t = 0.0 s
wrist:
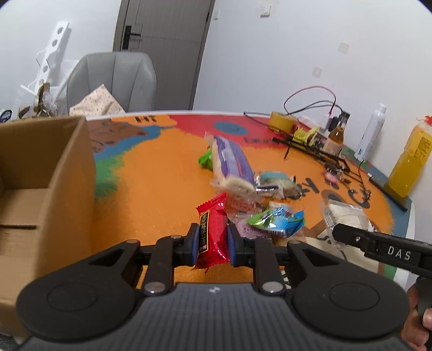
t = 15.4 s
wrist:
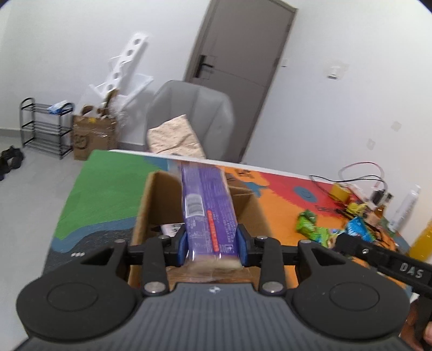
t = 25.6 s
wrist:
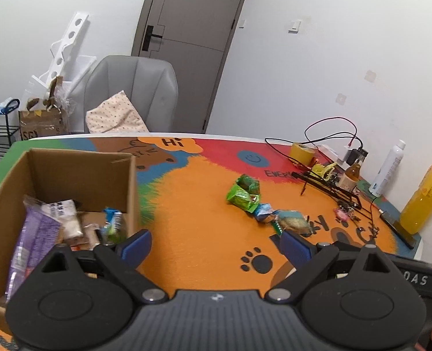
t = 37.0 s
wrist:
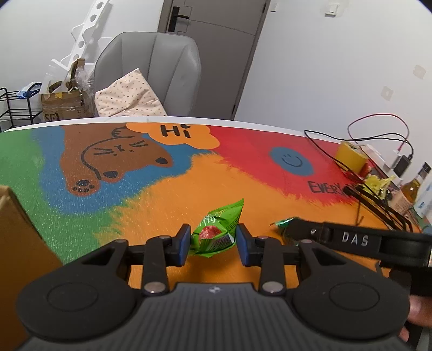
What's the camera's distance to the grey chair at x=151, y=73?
around 79.2 centimeters

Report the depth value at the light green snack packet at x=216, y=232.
around 14.6 centimeters

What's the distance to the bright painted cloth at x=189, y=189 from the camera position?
around 24.6 centimeters

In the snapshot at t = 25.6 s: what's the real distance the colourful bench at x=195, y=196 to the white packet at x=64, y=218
around 23.3 centimeters

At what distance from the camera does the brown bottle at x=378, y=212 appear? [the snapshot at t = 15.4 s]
around 54.5 centimeters

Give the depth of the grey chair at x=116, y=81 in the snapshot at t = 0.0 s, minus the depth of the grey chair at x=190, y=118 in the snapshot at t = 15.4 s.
-23.4 centimeters

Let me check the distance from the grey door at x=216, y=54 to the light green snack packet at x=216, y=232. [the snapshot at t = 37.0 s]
around 182.4 centimeters

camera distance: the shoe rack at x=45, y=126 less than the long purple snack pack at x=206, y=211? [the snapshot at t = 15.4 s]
no

